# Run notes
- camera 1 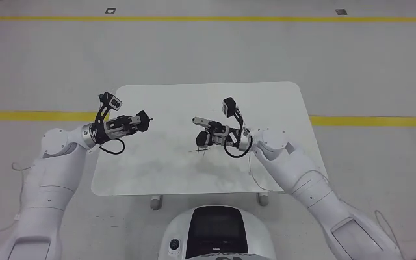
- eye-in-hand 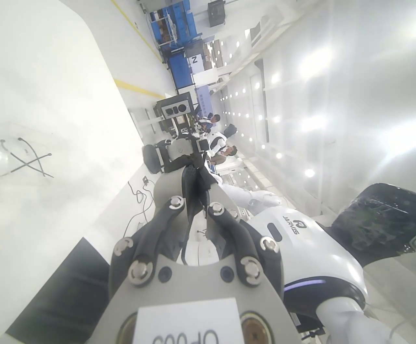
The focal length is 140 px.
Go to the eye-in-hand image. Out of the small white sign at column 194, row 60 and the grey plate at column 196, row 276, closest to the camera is the grey plate.
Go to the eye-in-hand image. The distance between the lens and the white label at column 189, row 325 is forty-seven millimetres.
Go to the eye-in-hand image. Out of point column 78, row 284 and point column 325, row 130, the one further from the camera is point column 325, row 130.
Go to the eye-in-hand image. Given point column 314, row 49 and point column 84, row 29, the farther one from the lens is point column 314, row 49.
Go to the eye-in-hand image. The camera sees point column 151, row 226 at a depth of seventy-seven millimetres.
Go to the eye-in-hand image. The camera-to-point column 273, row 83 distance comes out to four thousand eight hundred five millimetres.
